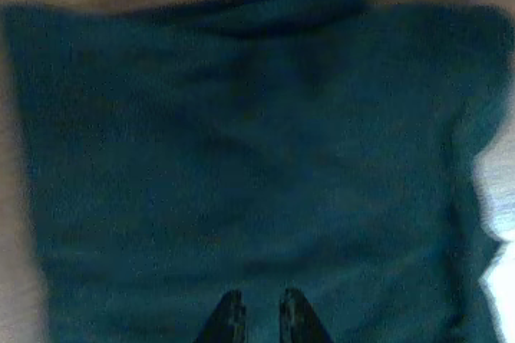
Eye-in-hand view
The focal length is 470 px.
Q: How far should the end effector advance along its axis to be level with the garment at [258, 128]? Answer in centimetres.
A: The garment at [258, 128] is 11.9 cm ahead.
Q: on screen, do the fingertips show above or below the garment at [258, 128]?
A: The fingertips appear below the garment at [258, 128] in the photo.
